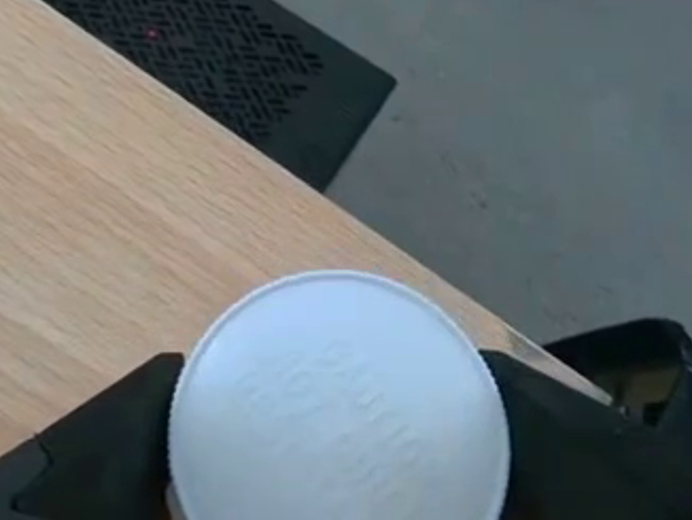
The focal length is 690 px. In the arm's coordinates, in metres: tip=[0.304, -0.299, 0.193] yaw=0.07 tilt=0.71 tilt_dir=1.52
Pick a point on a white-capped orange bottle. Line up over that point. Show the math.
White-capped orange bottle: pixel (334, 446)
Spot straight below the gripper: (329, 381)
Offset right in the image ≈ -0.005 m
Offset up in the image ≈ -0.013 m
Image right, in the arm's axes = (cos(yaw), sin(yaw)) = (cos(0.07), sin(0.07)) = (0.998, 0.070)
Image up, in the arm's axes = (-sin(yaw), cos(yaw)) = (-0.070, 0.998)
Move = offset right · image right + offset up · image up = -0.005 · (0.998, 0.070) + (-0.013) · (-0.070, 0.998) = (-0.004, -0.013) m
Target = tip + move = (0.304, -0.299) + (-0.004, -0.013) = (0.300, -0.312) m
Length of the move = √((-0.004)² + (-0.013)²) = 0.014 m
Lined up before the move (within 0.02 m)? 0.014 < 0.02, so yes
